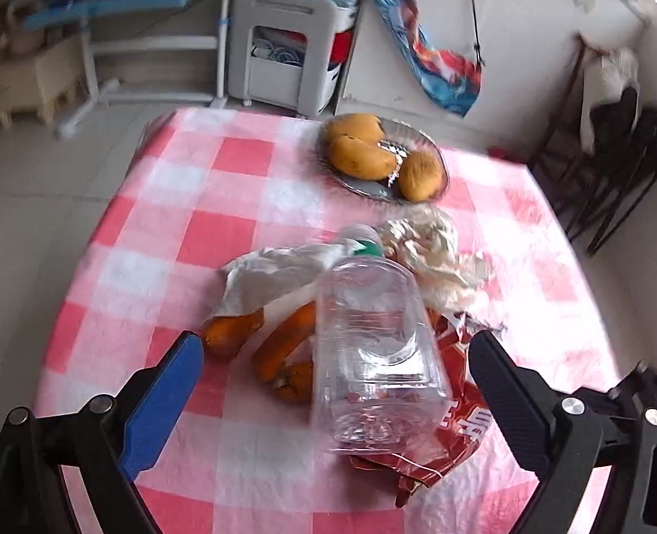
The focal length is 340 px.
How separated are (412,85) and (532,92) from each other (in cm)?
48.9

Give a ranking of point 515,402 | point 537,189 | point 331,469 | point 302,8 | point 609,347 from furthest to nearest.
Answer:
point 302,8
point 537,189
point 609,347
point 331,469
point 515,402

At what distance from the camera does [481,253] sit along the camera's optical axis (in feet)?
0.94

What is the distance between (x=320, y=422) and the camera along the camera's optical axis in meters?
0.13

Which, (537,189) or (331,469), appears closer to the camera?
(331,469)

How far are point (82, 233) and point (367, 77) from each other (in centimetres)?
97.3

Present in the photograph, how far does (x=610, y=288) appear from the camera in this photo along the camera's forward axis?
90.7 centimetres

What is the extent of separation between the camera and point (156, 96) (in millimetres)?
1036

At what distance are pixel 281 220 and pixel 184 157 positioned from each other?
0.391 ft

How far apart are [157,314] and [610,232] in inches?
53.55

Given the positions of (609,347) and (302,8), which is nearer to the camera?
(609,347)

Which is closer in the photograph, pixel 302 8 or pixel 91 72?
pixel 302 8

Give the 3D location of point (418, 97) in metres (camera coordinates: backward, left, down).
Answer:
(-1.031, -0.310, -0.579)

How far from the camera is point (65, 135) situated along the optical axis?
33.59 inches

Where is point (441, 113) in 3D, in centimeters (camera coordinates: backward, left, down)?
(-108.1, -40.8, -54.6)

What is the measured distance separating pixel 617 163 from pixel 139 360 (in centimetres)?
122.2

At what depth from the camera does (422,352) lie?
5.24 inches

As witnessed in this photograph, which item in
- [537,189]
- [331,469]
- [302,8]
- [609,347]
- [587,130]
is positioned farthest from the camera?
[587,130]

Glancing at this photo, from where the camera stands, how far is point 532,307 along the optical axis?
0.26 metres

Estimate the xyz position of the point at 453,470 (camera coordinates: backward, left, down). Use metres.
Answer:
(-0.173, -0.076, 0.129)

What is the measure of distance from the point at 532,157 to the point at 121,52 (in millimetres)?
1756

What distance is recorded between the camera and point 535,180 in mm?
1179

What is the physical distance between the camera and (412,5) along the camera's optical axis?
73.6 centimetres
